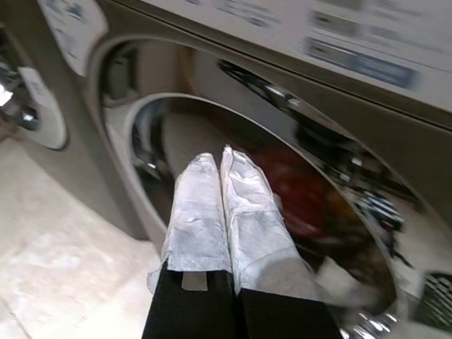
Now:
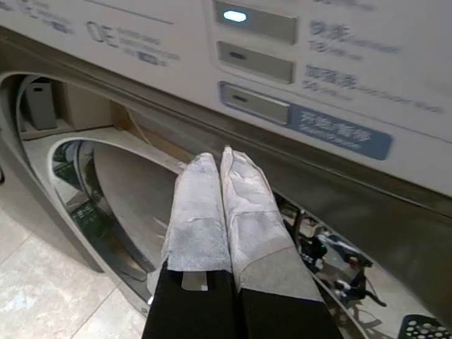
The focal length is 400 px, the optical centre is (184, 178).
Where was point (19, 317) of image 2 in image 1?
[64, 273]
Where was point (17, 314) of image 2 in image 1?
[62, 271]
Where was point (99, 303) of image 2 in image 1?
[137, 267]
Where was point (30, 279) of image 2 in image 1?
[75, 242]
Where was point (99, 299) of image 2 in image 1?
[137, 264]
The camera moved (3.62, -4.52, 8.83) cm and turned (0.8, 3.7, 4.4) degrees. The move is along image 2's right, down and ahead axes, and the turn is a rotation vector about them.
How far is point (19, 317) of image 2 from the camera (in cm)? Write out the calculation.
Match in image 1: (64, 273)
Lens distortion: small
Without the rotation = (64, 273) rotated by (-0.8, -3.7, -4.4) degrees = (43, 291)
Parallax in y = 291 − 317 = -26 px
Pixels from centre = 291 − 178 = 113 px
Depth = (focal length × move down − pixels from centre × move ahead) / parallax = (400 × (-4.52) − 113 × 8.83) / (-26) = (-1808 − 997.79) / (-26) = -2805.79 / (-26) = 107.9 cm
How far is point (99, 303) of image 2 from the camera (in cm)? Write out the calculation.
Match in image 1: (137, 267)
Lens distortion: small
Without the rotation = (137, 267) rotated by (-0.8, -3.7, -4.4) degrees = (118, 278)
Parallax in y = 278 − 303 = -25 px
Pixels from centre = 278 − 178 = 100 px
Depth = (focal length × move down − pixels from centre × move ahead) / parallax = (400 × (-4.52) − 100 × 8.83) / (-25) = (-1808 − 883) / (-25) = -2691 / (-25) = 107.6 cm
